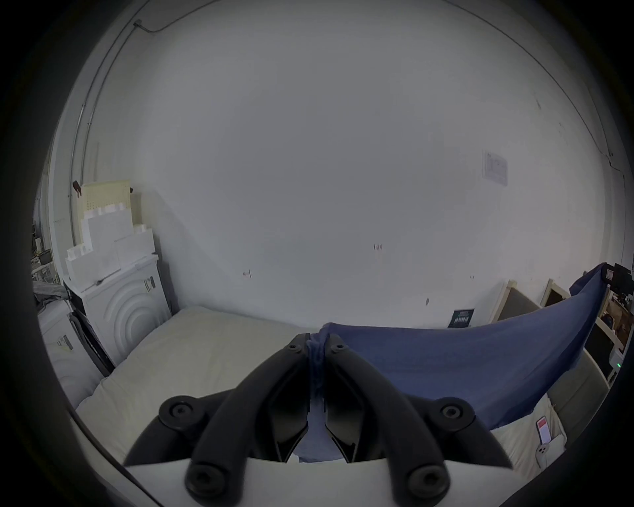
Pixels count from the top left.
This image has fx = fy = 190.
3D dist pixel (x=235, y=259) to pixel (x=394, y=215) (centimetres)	80.9
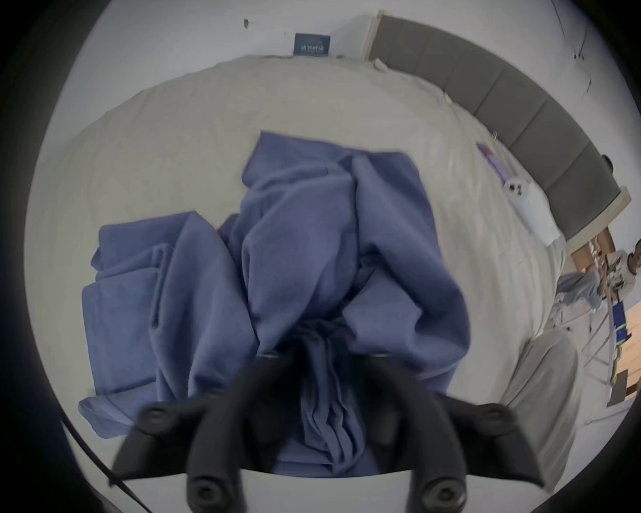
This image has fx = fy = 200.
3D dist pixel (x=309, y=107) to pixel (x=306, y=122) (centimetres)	5.4
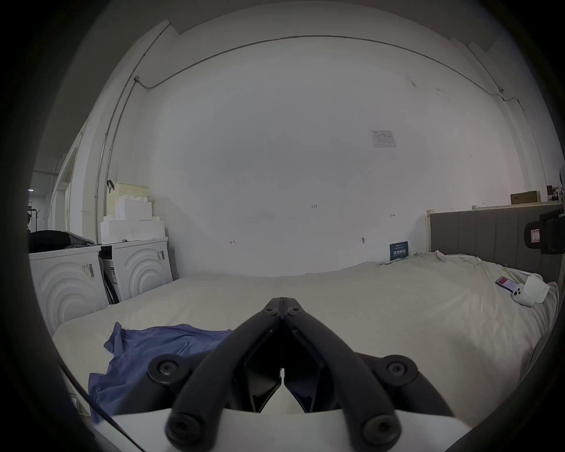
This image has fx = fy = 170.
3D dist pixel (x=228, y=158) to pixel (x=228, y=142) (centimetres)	15.0
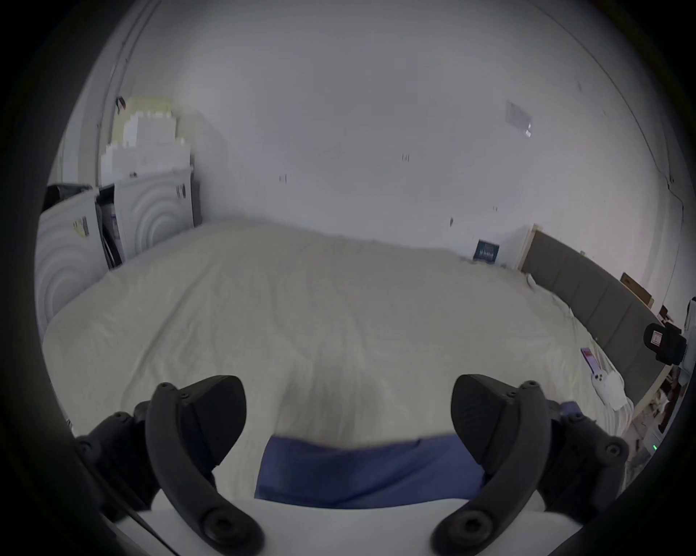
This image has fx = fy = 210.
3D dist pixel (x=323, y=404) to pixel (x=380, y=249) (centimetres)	75.4
